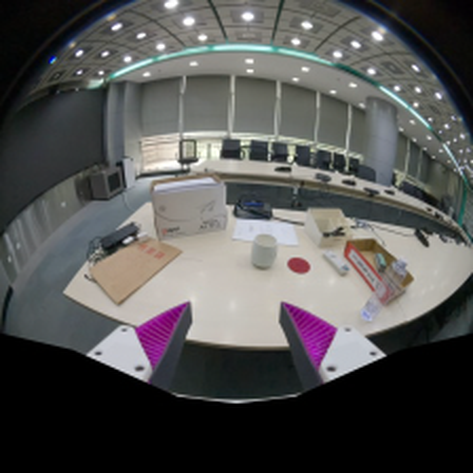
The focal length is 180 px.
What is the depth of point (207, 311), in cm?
48.7
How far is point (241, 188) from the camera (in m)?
2.76
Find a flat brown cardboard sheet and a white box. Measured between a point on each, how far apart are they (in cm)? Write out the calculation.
Flat brown cardboard sheet: pixel (136, 269), depth: about 59.6 cm
White box: pixel (188, 205), depth: about 73.7 cm
Offset across the image: about 30.0 cm
Depth offset = 73.7 - 59.6 = 14.1 cm
Total distance = sqrt(offset across the image^2 + depth offset^2) = sqrt(30.0^2 + 14.1^2) = 33.1 cm
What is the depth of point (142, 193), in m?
3.46
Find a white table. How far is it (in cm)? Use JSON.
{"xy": [212, 296], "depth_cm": 53.4}
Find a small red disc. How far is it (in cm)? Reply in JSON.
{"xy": [300, 267], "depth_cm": 66.7}
